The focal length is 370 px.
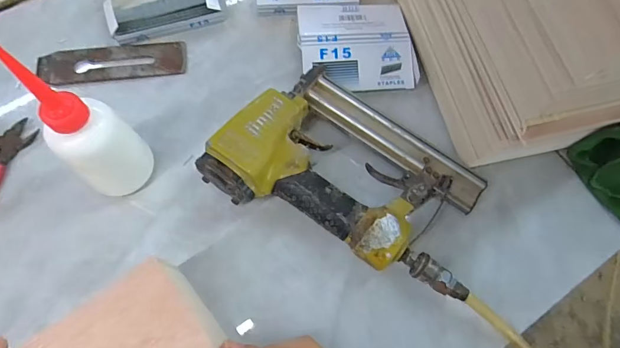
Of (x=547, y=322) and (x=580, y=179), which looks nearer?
(x=580, y=179)

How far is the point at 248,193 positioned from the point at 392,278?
6.13 inches

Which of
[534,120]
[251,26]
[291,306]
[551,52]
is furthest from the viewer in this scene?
[251,26]

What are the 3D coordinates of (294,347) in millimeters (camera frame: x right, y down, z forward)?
(-12, 130, 278)

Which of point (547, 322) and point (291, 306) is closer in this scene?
point (291, 306)

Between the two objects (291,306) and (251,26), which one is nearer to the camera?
(291,306)

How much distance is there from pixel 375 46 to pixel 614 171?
0.281 m

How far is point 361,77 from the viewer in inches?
16.24

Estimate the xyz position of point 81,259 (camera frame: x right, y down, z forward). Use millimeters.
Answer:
(-214, 81, 350)

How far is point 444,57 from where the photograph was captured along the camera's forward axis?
0.377 metres

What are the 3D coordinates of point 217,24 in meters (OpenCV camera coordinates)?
(-0.110, -0.178, 0.444)

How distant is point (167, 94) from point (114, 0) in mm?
142

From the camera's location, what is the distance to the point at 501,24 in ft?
0.973

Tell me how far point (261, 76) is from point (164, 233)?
20.2 centimetres

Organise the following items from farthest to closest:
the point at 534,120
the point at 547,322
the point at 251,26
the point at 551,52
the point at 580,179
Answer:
1. the point at 547,322
2. the point at 251,26
3. the point at 580,179
4. the point at 534,120
5. the point at 551,52

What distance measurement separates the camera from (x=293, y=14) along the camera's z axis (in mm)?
449

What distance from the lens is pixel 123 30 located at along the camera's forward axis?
428mm

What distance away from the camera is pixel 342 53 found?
1.353 ft

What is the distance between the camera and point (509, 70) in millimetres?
297

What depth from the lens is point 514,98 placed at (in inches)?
11.65

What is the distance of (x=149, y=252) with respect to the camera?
1.157ft

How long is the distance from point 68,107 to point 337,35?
10.73 inches

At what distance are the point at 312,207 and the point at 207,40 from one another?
24.6cm
